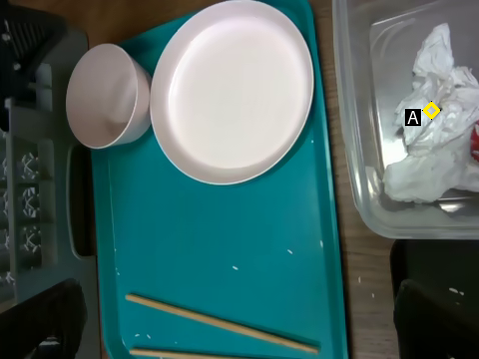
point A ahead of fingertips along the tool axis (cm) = 14.3
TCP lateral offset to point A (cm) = right 12.7
